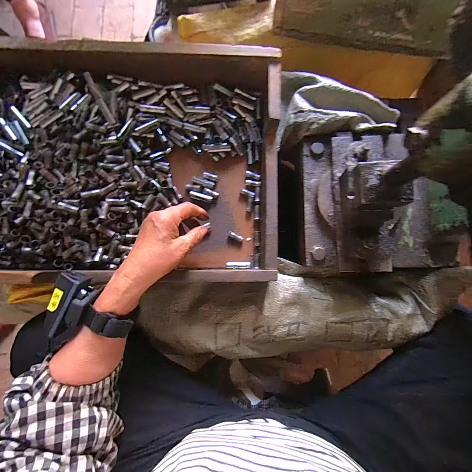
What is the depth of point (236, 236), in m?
0.398
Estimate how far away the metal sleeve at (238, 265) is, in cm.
39.7
